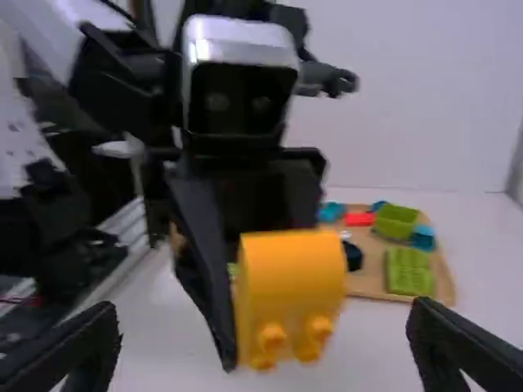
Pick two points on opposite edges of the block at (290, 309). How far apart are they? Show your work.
Actual size ≈ 4.2 cm
Opposite edges: (286, 231), (294, 358)
Size in pixels = sqrt((294 - 286)^2 + (358 - 231)^2) = 127 px
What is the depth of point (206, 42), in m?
0.110
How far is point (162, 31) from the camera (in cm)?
66.9
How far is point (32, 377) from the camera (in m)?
0.061
